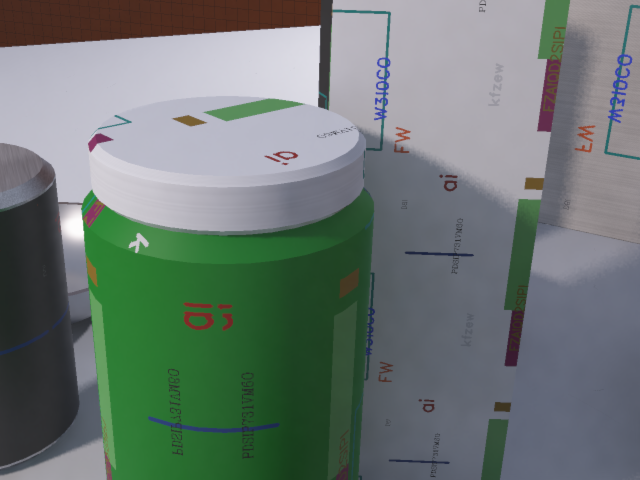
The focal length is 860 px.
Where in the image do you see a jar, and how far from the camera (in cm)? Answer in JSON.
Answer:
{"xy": [229, 289], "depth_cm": 20.4}

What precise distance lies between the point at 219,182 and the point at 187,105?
0.061 meters

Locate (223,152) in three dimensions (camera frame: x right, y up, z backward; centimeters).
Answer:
(-2.4, 2.2, -21.2)

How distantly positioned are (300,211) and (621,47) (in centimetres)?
35.7

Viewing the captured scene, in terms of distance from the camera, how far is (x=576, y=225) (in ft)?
1.794

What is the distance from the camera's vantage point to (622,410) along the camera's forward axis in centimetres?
37.2

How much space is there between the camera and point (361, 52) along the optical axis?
256 millimetres

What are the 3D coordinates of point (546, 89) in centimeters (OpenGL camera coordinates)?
(6.8, 4.5, -25.9)

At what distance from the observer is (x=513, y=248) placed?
281mm

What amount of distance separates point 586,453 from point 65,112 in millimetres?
562

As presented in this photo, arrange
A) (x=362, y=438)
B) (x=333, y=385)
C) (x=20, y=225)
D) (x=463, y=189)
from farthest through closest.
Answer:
(x=362, y=438)
(x=20, y=225)
(x=463, y=189)
(x=333, y=385)

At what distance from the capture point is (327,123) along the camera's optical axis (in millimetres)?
237

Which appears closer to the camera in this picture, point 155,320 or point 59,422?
point 155,320

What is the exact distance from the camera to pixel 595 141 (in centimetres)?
52.2

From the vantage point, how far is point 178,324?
0.209 metres

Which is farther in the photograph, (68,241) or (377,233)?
(68,241)

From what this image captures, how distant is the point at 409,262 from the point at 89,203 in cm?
10.9

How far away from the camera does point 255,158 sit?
20.9 centimetres
